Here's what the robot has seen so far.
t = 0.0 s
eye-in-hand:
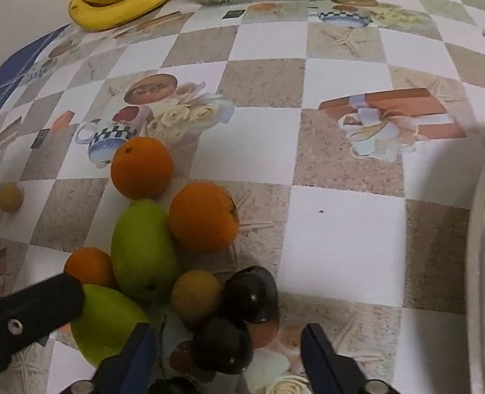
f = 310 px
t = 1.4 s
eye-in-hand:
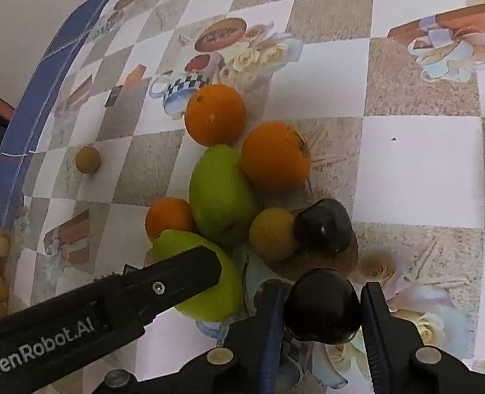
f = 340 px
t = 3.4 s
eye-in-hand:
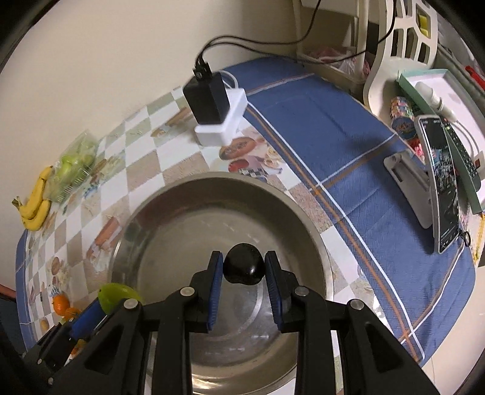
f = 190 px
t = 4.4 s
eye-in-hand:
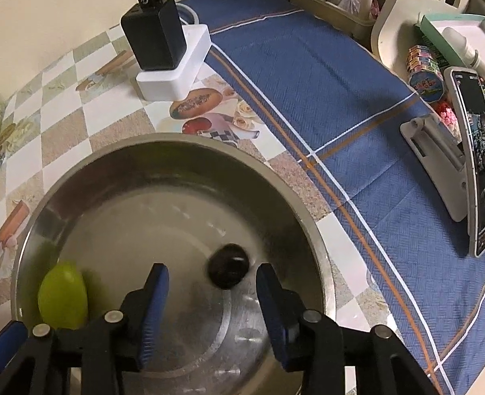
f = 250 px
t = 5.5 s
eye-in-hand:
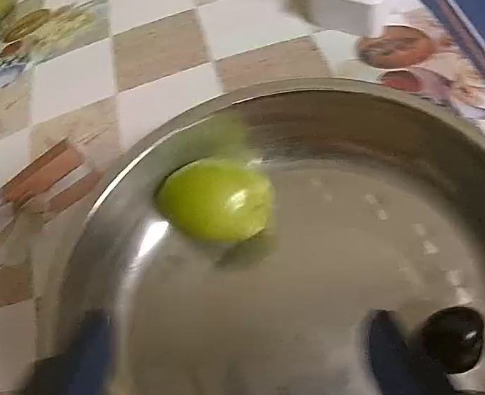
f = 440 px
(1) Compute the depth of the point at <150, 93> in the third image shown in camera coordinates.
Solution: The camera is separated from the point at <150, 93> in the third image shown by 34.3 centimeters.
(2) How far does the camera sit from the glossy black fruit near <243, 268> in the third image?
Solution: By my estimate, the glossy black fruit near <243, 268> in the third image is 11.1 centimeters from the camera.
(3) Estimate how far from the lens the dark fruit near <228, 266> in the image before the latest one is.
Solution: Looking through the camera, the dark fruit near <228, 266> in the image before the latest one is about 15.2 centimeters away.
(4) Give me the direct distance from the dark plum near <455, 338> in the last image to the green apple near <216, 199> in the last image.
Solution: Straight-line distance, the dark plum near <455, 338> in the last image to the green apple near <216, 199> in the last image: 11.6 centimeters.
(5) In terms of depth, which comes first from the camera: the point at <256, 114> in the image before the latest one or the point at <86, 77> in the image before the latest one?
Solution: Of the two, the point at <256, 114> in the image before the latest one and the point at <86, 77> in the image before the latest one, the one nearest the camera is the point at <256, 114> in the image before the latest one.
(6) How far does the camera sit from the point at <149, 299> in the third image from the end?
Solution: From where the picture was taken, the point at <149, 299> in the third image from the end is about 17.9 centimeters away.
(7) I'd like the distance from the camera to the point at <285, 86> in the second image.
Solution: From where the picture was taken, the point at <285, 86> in the second image is about 21.3 centimeters away.
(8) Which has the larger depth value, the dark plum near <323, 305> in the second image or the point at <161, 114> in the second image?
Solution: Between the dark plum near <323, 305> in the second image and the point at <161, 114> in the second image, the object deeper in the scene is the point at <161, 114> in the second image.
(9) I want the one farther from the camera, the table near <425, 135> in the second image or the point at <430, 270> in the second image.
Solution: Of the table near <425, 135> in the second image and the point at <430, 270> in the second image, the one sitting further away is the table near <425, 135> in the second image.
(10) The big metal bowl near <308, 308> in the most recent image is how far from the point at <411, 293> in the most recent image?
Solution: From the point at <411, 293> in the most recent image to the big metal bowl near <308, 308> in the most recent image it is 4.8 centimeters.
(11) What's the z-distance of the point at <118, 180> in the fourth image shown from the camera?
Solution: The image puts the point at <118, 180> in the fourth image shown at a depth of 17.9 centimeters.
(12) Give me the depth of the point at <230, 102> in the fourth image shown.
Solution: Relative to the camera, the point at <230, 102> in the fourth image shown sits at a depth of 22.2 centimeters.
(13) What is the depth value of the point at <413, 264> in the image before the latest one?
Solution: The distance from the camera to the point at <413, 264> in the image before the latest one comes out to 15.8 centimeters.
